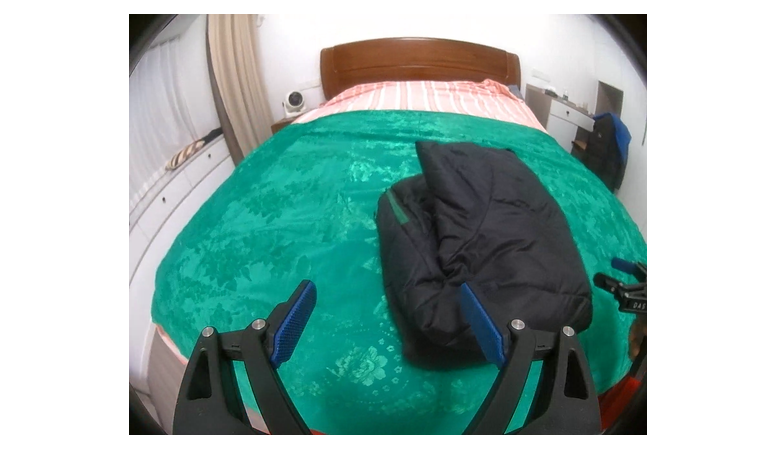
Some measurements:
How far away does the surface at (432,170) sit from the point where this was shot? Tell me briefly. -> That's 27.1 centimeters.
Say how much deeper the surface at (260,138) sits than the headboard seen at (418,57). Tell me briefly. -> That's about 40.0 centimeters.
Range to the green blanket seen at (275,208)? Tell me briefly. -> About 41.8 centimeters.
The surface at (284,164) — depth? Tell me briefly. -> Somewhere near 56.4 centimeters.
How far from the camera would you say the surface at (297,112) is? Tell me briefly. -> The surface at (297,112) sits about 157.6 centimeters away.
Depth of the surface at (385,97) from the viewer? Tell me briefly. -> It's 116.5 centimeters away.
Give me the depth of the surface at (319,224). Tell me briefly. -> I'd estimate 37.2 centimeters.
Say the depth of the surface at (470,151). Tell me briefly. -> Approximately 29.6 centimeters.
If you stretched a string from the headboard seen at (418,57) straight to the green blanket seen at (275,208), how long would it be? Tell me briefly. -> approx 167.7 centimeters
